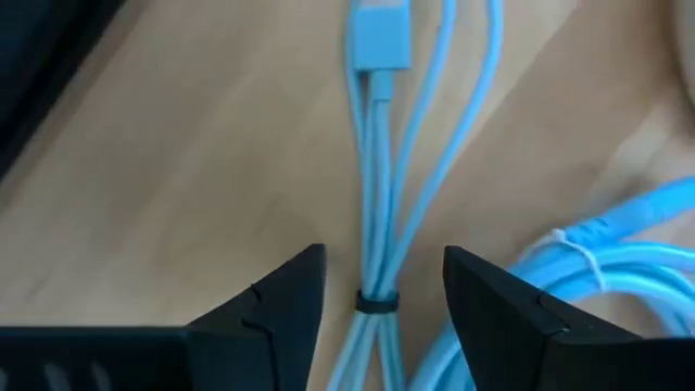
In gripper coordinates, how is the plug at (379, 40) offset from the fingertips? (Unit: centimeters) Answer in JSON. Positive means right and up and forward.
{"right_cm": -0.3, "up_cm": 6.3, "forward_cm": 0.3}
